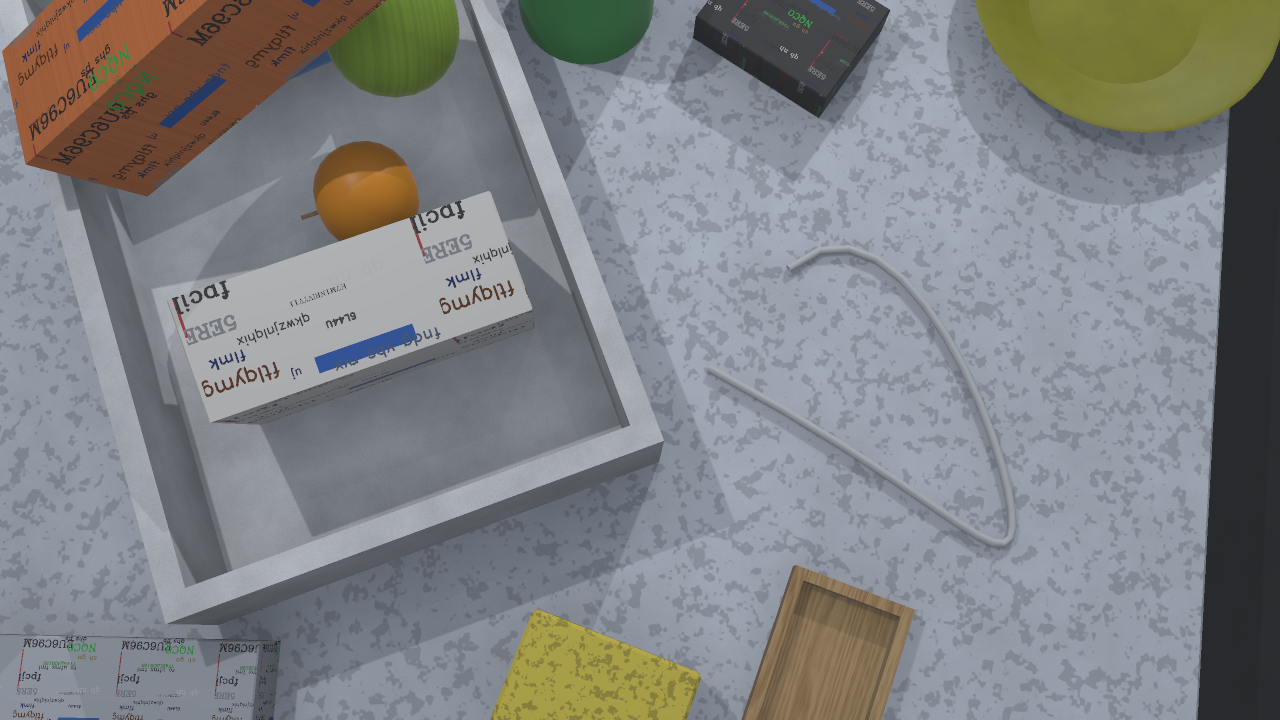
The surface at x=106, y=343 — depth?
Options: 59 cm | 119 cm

59 cm

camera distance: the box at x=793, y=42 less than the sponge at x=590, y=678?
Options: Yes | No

No

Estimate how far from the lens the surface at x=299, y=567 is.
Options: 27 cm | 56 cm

56 cm

